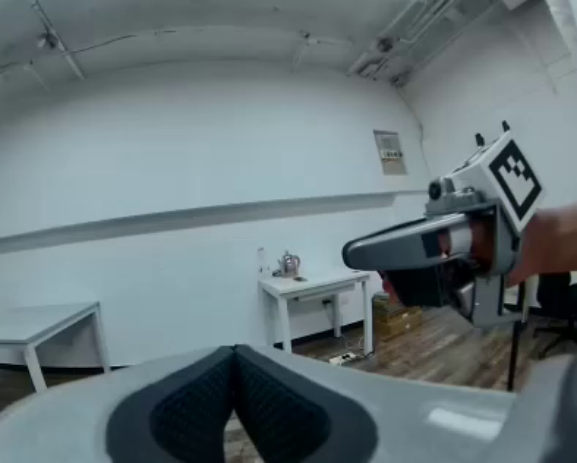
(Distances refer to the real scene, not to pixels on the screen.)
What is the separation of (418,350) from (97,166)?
11.027 feet

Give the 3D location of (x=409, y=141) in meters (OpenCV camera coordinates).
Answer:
(1.685, -1.213, 2.890)

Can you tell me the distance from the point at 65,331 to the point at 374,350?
297.3cm

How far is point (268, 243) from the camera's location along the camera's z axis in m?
2.16

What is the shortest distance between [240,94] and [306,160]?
956 millimetres

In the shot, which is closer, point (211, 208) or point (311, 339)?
point (211, 208)

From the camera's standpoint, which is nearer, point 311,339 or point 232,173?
point 232,173

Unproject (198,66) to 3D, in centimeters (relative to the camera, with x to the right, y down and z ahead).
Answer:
(-84.9, -176.1, 189.6)

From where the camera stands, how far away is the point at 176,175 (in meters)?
1.75

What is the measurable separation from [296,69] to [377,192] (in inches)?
66.40

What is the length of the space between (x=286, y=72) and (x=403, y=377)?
10.229ft

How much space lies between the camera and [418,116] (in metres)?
2.93

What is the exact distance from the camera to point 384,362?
1.72 metres

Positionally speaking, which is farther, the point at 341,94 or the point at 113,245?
the point at 341,94

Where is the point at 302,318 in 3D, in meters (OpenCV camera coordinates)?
(0.166, 0.898, 2.232)

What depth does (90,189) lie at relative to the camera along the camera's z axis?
1433mm

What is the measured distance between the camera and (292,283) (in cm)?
175.0

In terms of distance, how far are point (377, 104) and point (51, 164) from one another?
12.391ft

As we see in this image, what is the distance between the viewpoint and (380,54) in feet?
7.69

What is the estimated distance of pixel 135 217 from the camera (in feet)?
5.34

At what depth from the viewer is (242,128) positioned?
6.601ft
